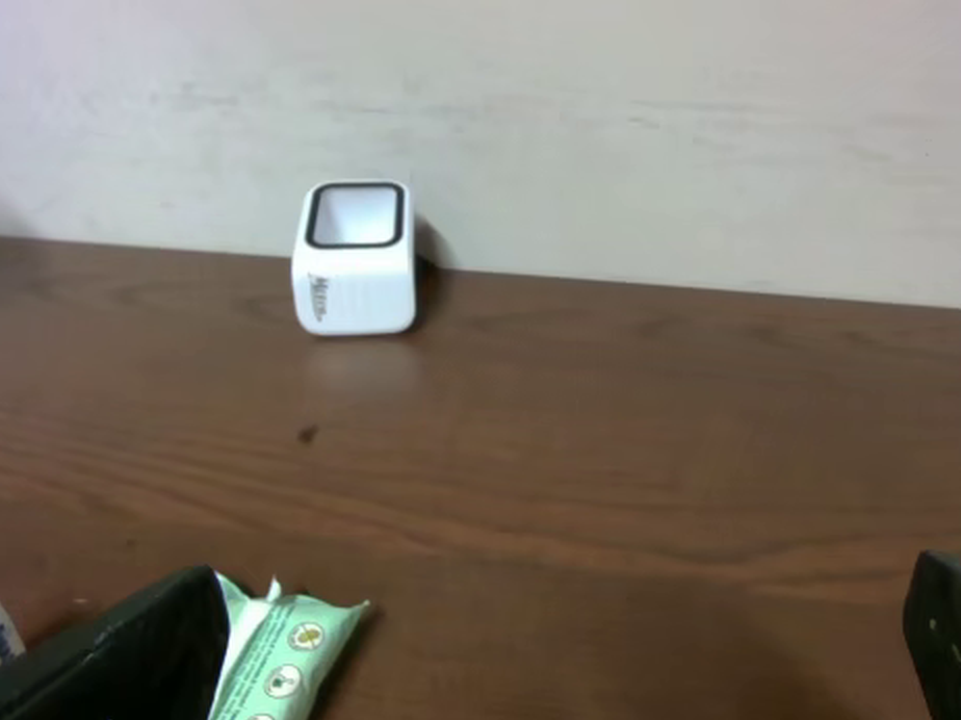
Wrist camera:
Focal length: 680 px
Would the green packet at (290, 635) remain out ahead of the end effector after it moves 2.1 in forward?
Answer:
yes
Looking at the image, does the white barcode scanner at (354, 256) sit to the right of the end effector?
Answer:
no
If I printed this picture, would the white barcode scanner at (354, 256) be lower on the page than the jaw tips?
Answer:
no
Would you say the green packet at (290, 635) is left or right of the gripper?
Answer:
left
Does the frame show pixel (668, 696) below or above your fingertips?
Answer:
below
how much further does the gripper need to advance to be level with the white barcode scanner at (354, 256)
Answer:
40.4 cm
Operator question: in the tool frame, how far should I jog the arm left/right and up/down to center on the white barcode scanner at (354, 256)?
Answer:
left by 14.6 cm, down by 5.6 cm
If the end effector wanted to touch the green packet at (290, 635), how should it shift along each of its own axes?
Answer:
left by 10.0 cm, down by 12.5 cm, forward by 11.7 cm
